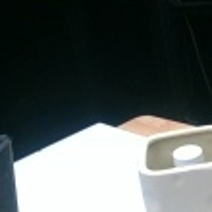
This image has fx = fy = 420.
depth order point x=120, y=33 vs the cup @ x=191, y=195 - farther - Point x=120, y=33
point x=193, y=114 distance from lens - 167 centimeters
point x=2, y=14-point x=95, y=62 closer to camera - Point x=2, y=14
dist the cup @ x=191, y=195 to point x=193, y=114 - 138 centimeters
